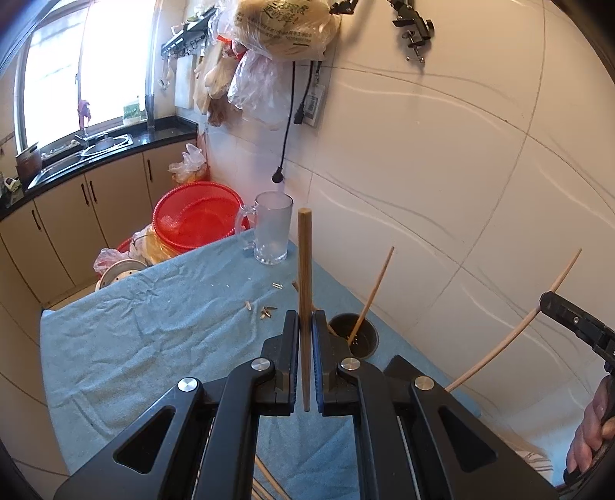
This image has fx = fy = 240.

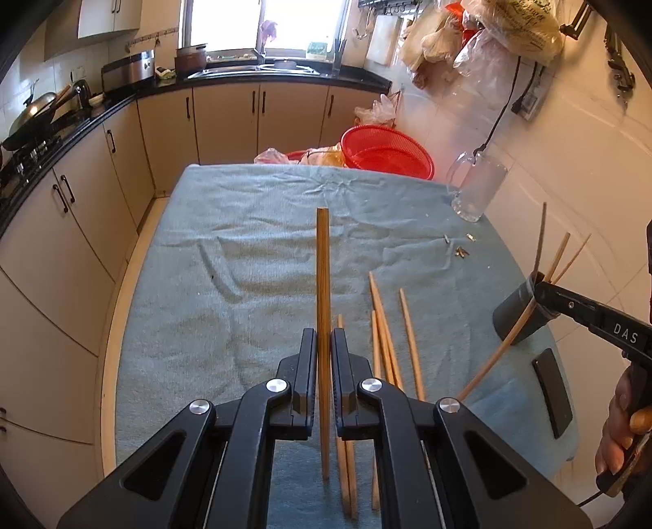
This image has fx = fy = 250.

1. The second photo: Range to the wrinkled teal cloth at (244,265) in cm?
32.1 cm
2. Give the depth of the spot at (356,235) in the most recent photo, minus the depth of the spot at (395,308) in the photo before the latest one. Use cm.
-19.6 cm
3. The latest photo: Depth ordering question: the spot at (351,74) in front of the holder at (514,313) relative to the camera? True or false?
false
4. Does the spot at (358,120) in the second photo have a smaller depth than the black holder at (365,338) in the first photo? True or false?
false
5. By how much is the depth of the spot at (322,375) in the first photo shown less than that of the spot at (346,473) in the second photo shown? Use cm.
11.1 cm
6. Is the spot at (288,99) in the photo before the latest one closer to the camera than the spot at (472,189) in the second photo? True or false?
false
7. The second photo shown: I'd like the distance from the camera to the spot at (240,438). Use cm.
5.4 cm
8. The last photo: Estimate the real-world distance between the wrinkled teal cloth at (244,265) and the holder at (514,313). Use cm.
39.5 cm
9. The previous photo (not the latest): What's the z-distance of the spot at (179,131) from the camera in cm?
113.5 cm
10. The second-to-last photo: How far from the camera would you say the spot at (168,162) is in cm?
112.6 cm
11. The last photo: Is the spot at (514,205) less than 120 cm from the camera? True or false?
true
